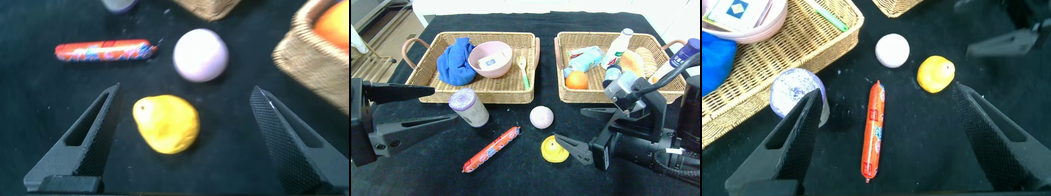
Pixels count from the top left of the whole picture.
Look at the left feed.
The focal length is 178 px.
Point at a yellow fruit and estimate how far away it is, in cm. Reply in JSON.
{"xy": [165, 124], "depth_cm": 17.6}
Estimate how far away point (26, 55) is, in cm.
33.3
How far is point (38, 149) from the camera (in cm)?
27.2
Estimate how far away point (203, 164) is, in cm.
22.1
